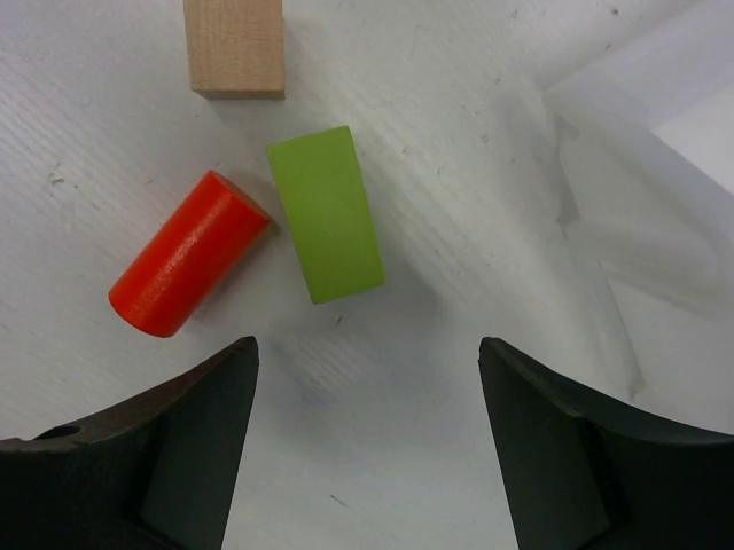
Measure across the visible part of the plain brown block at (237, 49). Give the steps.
True span: about 2.4 cm
Endpoints: (187, 49), (283, 49)
Span in pixels = 283 - 187 = 96 px
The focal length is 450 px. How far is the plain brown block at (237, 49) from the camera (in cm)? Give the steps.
Depth = focal length * true span / span in pixels = 450 * 2.4 / 96 = 11.2 cm
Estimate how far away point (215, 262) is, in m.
0.132
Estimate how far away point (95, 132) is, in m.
0.136
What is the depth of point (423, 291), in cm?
16.9
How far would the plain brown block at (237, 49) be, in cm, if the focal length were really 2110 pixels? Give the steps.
Depth = focal length * true span / span in pixels = 2110 * 2.4 / 96 = 52.8 cm
